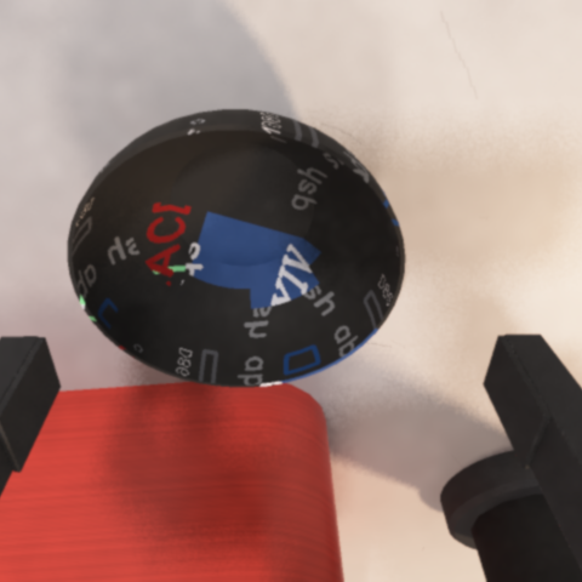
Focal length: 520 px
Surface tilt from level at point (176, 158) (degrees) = 42
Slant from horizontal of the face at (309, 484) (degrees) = 90
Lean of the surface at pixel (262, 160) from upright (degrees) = 90
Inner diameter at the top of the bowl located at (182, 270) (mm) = 88
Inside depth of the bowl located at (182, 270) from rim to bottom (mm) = 37
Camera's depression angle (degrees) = 49
